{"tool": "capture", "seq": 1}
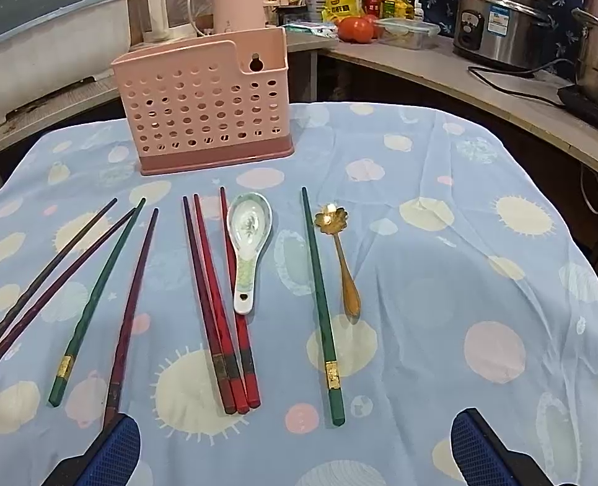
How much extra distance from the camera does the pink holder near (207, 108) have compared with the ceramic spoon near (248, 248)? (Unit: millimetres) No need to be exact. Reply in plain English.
Close to 82 mm.
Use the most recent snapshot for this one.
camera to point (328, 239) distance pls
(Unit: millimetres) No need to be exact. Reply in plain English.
321 mm from the camera.
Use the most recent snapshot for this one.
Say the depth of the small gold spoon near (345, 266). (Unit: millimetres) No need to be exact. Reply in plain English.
It's roughly 294 mm from the lens.
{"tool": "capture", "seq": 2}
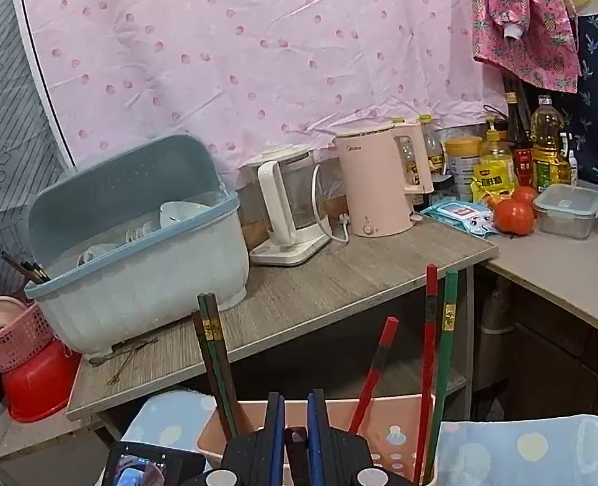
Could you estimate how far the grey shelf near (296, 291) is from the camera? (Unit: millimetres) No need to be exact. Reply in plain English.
That's 678 mm.
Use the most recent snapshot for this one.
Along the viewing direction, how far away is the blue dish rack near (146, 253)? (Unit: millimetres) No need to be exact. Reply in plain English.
Approximately 570 mm.
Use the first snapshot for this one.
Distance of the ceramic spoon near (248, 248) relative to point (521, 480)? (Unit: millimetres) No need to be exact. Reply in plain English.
About 267 mm apart.
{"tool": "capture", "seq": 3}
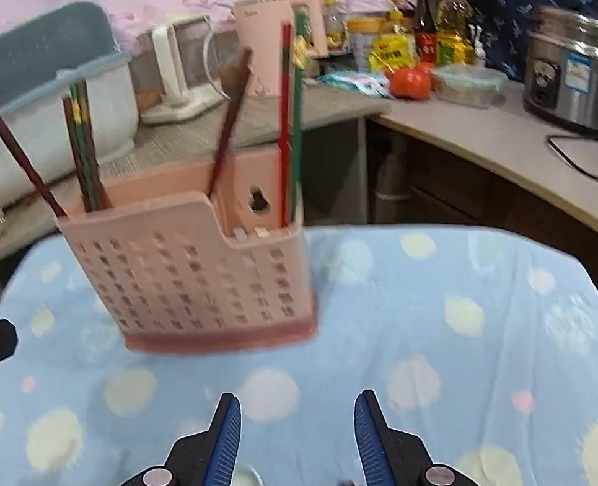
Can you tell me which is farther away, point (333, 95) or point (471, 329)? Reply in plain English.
Point (333, 95), by depth.
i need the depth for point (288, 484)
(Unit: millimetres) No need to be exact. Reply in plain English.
Somewhere near 212 mm.
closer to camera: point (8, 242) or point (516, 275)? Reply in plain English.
It's point (516, 275).
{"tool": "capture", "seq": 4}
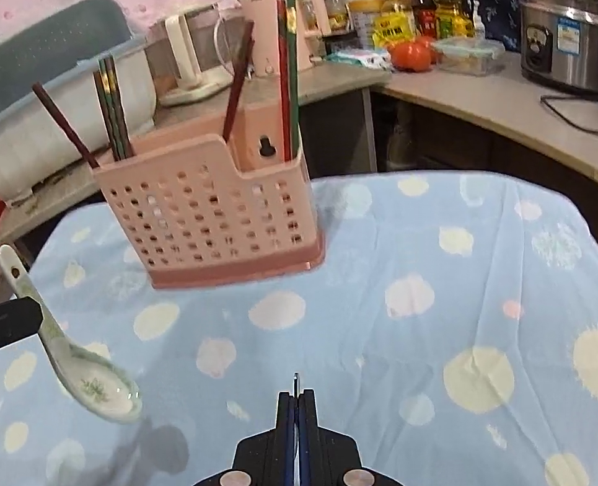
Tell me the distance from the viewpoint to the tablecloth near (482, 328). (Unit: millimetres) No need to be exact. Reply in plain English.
The camera is 261 mm from the tablecloth near (482, 328).
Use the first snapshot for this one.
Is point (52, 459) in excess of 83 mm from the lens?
Yes
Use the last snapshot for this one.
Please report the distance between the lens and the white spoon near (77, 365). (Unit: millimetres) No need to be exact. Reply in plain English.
Estimated at 169 mm.
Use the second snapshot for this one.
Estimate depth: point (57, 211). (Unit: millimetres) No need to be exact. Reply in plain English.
It's about 667 mm away.
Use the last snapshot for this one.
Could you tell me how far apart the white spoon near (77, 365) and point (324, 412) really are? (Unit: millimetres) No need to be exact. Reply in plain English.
I'd say 159 mm.
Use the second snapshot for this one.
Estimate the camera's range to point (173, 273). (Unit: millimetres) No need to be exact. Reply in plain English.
Its depth is about 601 mm.
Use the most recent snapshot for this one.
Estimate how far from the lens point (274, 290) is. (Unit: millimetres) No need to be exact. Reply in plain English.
Depth: 343 mm.
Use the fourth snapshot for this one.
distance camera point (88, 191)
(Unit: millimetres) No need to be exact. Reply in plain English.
Approximately 550 mm.
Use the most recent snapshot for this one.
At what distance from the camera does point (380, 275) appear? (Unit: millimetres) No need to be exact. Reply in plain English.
I'd say 329 mm.
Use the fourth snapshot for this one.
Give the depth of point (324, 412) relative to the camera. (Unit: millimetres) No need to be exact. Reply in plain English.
Estimated at 238 mm.
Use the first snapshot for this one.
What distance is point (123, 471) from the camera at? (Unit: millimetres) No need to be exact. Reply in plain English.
Looks like 87 mm.
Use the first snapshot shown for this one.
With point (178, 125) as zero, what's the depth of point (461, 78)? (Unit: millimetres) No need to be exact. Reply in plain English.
290 mm farther.
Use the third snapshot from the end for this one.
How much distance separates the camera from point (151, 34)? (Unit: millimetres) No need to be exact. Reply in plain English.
Close to 695 mm.
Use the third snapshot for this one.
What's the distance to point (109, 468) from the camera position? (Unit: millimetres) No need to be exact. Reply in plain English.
Looks like 229 mm.
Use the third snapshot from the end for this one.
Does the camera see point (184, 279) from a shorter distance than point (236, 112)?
Yes
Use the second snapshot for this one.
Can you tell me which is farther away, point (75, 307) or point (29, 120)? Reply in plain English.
Point (29, 120) is further.
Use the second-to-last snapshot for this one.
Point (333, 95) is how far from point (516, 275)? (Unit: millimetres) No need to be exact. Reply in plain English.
I get 560 mm.
